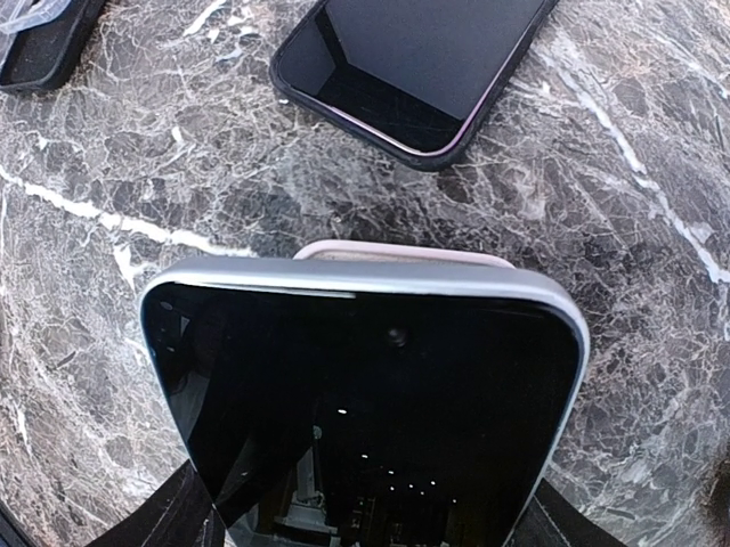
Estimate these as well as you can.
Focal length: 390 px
Given the surface at (500, 171) and the surface at (285, 512), the farther one from the lens is the surface at (500, 171).
The surface at (431, 72) is at a depth of 0.114 meters.
A straight line from the surface at (285, 512) to the surface at (144, 352) would be 0.092 meters long.
